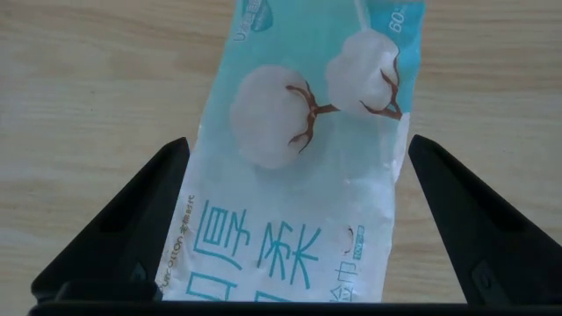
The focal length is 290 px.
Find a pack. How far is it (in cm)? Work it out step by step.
Pixel: (299, 193)
Endpoints: (198, 134), (401, 167)
Apparent size = √((401 − 198)² + (167 − 134)²) = 206 px
Actual size ≈ 10.9 cm
Depth = focal length × actual size / apparent size = 290 × 10.9 / 206 = 15.3 cm
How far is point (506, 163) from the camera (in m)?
0.207
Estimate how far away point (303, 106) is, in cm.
15.1
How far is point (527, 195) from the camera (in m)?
0.202
